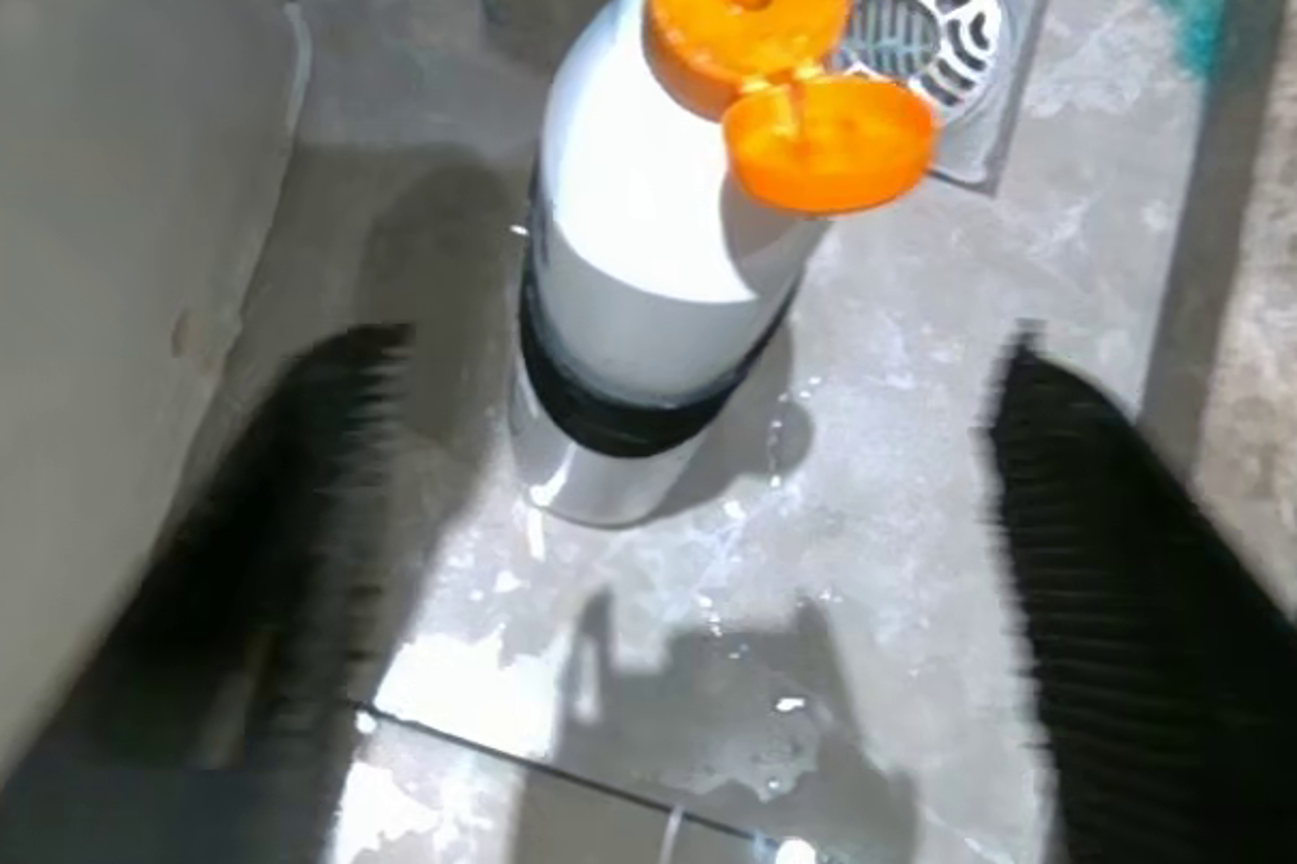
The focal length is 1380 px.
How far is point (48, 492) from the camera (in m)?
0.37
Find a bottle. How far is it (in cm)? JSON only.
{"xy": [785, 151], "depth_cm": 19.9}
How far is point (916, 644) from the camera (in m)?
0.46
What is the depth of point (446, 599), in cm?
46.5
